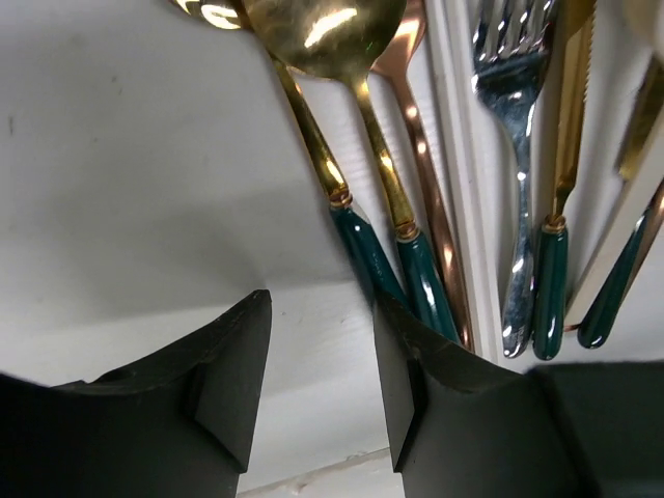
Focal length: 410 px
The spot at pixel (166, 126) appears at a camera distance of 113 mm.
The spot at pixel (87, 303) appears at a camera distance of 140 mm.
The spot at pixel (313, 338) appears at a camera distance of 174 mm.
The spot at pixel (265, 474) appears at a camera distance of 226 mm.
